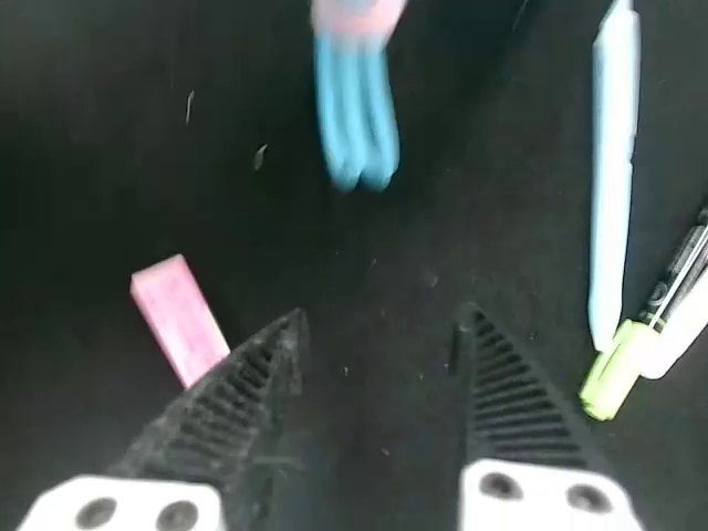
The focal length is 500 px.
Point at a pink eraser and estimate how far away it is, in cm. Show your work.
Pixel: (178, 332)
Edges: (153, 334), (208, 307)
Apparent span = sqrt((208 - 153)**2 + (334 - 307)**2) = 61 px
True span ~ 1.9 cm
Depth = focal length * true span / apparent span = 500 * 1.9 / 61 = 15.6 cm
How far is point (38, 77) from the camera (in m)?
0.157
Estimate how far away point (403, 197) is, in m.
0.188
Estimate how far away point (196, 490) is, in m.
0.077
